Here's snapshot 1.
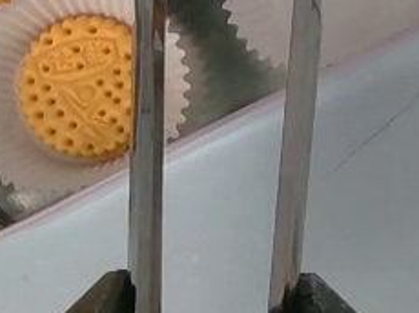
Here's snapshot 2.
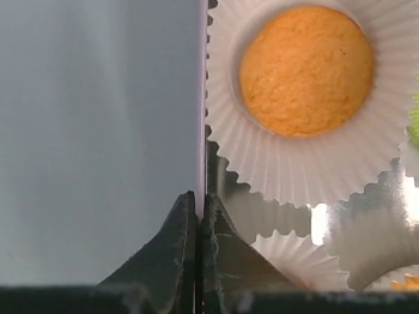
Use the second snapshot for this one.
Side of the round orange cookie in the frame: right.
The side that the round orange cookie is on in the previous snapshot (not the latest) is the left.
